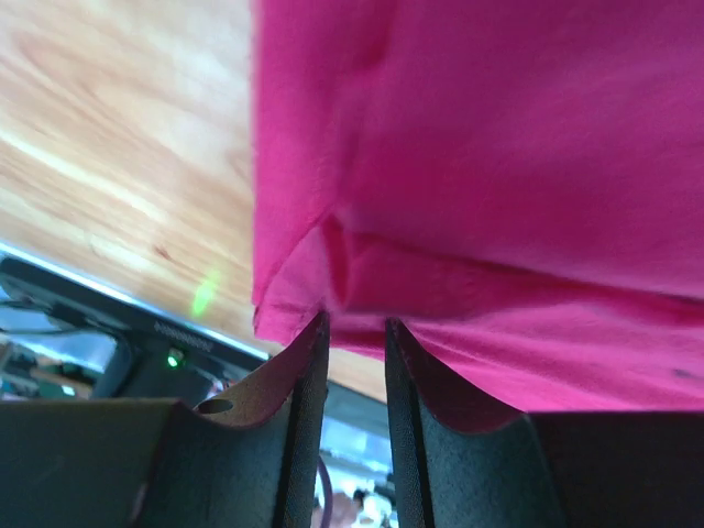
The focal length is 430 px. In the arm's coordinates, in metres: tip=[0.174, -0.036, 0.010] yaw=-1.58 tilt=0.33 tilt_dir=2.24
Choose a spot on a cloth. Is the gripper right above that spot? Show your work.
Cloth: at (480, 167)
Where the gripper would land: (356, 326)
Gap right in the image ~ 0.021 m
Gap up in the image ~ 0.080 m
Image right, in the arm's axes = (cos(yaw), sin(yaw)) = (cos(-1.58), sin(-1.58)) = (-0.009, -1.000)
Image up, in the arm's axes = (-sin(yaw), cos(yaw)) = (1.000, -0.009)
Move = gap right * image right + gap up * image up = 0.021 * (-0.009, -1.000) + 0.080 * (1.000, -0.009) = (0.080, -0.022) m
New position = tip + move = (0.174, -0.036) + (0.080, -0.022) = (0.254, -0.058) m
Distance to move = sqrt(0.080**2 + (-0.022)**2) = 0.083 m
Lined up (within 0.02 m)? 0.083 >= 0.02, so no
